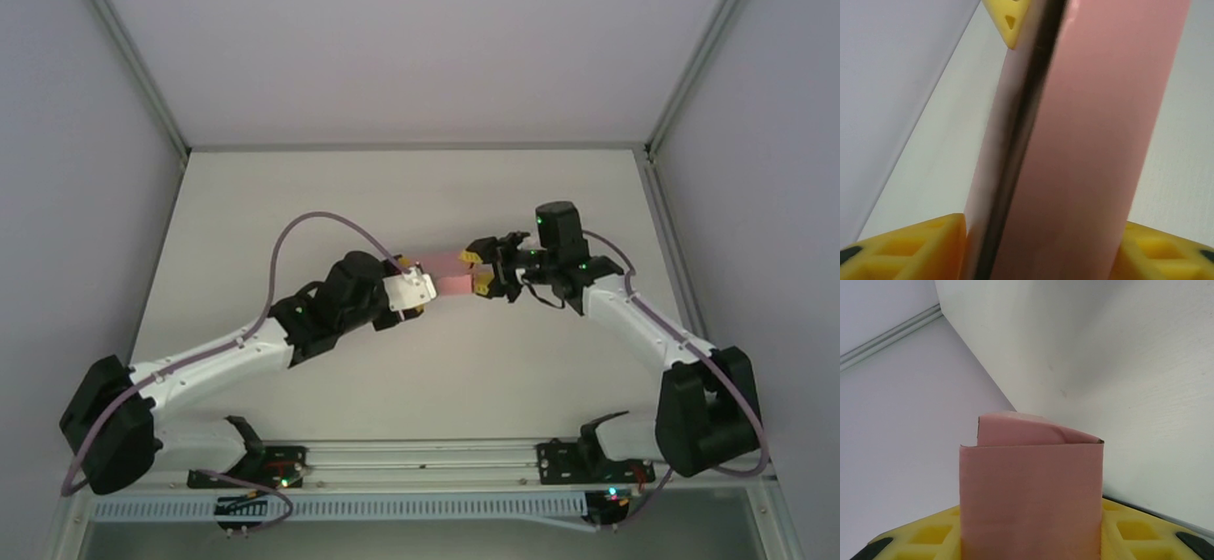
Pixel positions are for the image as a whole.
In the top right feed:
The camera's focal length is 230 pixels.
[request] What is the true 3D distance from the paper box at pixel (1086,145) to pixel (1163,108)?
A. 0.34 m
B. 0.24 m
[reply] B
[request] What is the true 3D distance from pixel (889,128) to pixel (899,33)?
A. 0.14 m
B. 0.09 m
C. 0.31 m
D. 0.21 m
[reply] D
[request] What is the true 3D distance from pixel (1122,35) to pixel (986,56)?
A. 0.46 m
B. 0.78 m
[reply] A
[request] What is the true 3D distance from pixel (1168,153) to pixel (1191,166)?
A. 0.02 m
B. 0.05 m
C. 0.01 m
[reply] A
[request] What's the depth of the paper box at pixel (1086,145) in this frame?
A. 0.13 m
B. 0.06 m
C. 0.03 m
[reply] B
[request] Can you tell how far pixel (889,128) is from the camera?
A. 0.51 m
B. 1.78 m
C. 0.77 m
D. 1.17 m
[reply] A
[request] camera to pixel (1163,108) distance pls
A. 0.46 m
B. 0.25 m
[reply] B
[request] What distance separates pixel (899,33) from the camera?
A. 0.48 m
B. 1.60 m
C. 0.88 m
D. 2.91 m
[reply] A
